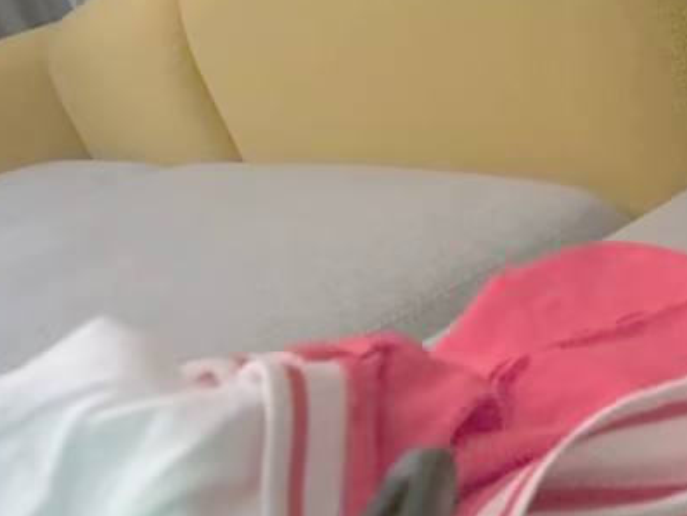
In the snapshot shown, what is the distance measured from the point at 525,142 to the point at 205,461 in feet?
2.405

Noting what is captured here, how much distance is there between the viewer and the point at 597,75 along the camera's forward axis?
683 millimetres

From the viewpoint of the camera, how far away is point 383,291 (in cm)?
58.6

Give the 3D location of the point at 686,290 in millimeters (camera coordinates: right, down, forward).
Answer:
(89, 6, 214)

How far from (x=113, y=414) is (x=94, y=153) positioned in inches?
101.66

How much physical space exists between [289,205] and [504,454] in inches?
29.21

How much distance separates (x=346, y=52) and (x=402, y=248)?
1.635 ft

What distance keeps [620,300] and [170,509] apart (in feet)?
0.483

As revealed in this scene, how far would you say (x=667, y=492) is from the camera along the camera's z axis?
13.1cm

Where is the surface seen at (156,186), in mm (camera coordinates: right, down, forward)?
(-234, -89, 1281)

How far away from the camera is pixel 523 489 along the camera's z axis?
123mm

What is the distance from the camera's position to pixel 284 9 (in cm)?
117.8

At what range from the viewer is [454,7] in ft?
2.720

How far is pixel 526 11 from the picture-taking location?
2.398 ft

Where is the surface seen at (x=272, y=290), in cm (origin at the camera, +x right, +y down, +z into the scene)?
(-4.6, 2.3, 63.1)

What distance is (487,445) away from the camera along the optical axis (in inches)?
5.53

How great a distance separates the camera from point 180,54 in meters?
1.639
